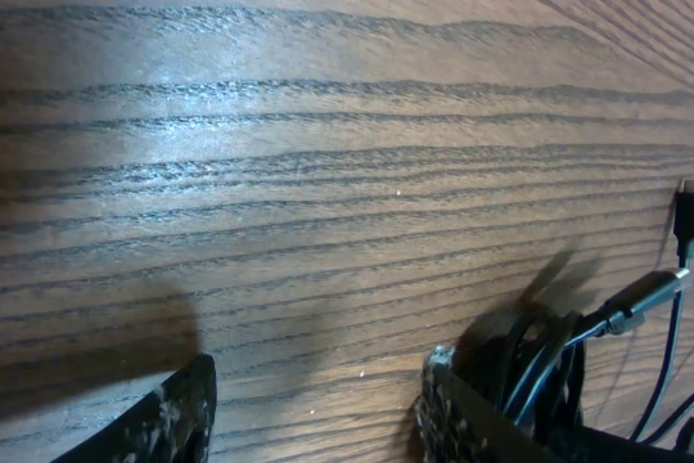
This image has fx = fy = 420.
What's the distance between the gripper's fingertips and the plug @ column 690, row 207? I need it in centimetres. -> 23.3 centimeters
